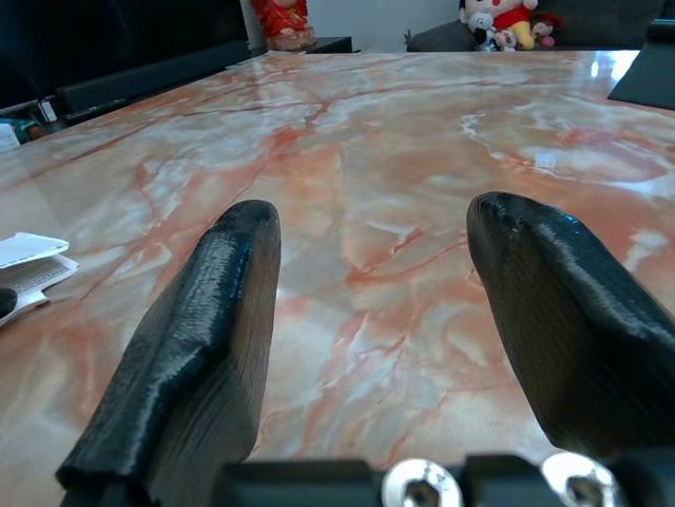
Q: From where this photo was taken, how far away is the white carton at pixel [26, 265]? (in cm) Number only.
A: 28.2
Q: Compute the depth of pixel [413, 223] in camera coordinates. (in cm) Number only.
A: 27.7
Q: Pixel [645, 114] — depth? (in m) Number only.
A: 0.383
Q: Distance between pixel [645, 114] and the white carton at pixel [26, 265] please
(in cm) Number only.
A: 50.6
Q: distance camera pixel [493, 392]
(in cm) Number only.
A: 16.9
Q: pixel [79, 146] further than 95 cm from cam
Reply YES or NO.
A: NO.
